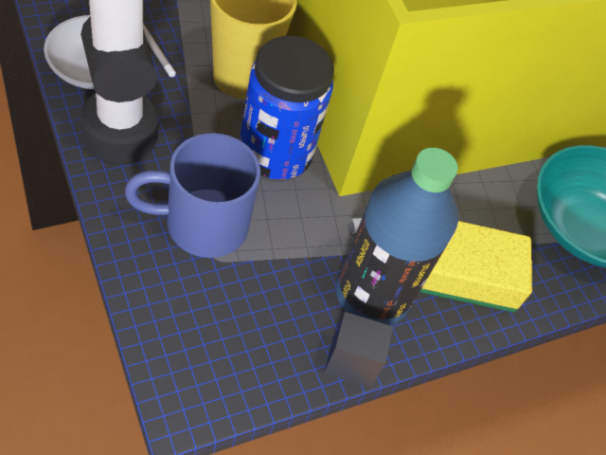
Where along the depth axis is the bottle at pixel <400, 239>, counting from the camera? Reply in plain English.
Its depth is about 60.6 cm.
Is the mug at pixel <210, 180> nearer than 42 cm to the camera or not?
No.
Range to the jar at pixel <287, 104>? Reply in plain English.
Roughly 69.5 cm.
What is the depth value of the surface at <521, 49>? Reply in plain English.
Roughly 68.2 cm from the viewpoint.
